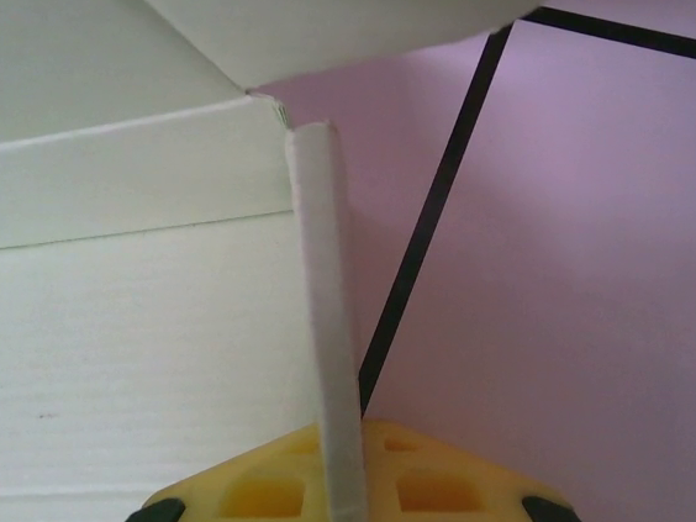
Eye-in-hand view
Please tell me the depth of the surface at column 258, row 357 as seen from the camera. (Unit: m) 0.098 metres
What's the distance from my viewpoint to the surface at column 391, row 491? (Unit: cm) 6.5 centimetres
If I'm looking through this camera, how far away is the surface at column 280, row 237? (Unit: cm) 10.2 centimetres
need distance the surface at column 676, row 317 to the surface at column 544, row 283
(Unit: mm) 24 millimetres
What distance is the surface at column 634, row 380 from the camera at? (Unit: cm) 8.9 centimetres
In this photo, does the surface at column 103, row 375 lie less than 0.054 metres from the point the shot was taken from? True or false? False
